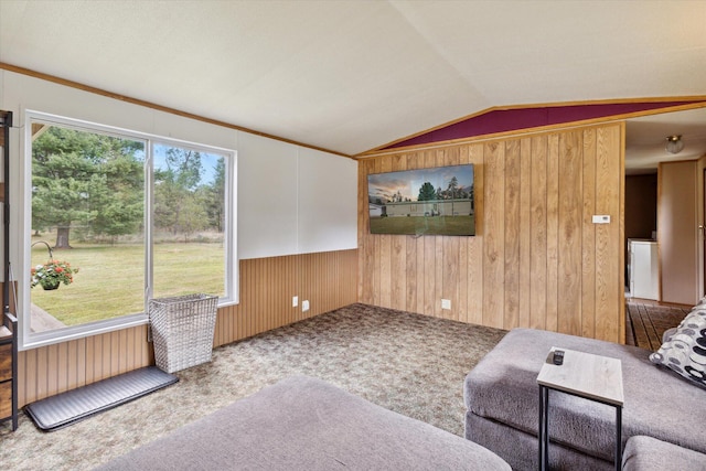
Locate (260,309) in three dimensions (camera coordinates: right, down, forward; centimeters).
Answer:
(-102, 82, 379)

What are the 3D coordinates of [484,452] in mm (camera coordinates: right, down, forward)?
(437, 720, 1132)

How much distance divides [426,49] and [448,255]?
2.53m

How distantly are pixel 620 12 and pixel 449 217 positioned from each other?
255 centimetres

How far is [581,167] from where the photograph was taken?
3451 mm

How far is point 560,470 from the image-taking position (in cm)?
151

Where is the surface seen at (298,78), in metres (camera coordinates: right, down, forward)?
(-0.43, -1.25, 2.72)

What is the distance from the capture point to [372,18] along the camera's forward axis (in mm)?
2125

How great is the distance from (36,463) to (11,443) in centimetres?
31

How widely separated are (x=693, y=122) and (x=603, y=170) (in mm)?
880

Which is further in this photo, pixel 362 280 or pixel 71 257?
pixel 362 280

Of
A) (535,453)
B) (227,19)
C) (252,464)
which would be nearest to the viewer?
(252,464)

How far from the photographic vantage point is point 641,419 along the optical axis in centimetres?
136

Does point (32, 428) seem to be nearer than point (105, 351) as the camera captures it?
Yes

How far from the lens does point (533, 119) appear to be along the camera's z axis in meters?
3.64

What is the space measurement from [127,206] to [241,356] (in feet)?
5.29

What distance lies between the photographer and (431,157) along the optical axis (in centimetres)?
445

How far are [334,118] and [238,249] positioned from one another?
1.70m

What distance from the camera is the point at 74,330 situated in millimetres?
2502

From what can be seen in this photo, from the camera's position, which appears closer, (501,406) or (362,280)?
(501,406)

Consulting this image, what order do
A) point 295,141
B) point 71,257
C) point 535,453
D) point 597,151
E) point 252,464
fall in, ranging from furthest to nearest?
point 295,141, point 597,151, point 71,257, point 535,453, point 252,464

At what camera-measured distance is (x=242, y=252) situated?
3525 millimetres

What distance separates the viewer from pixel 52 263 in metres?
2.45
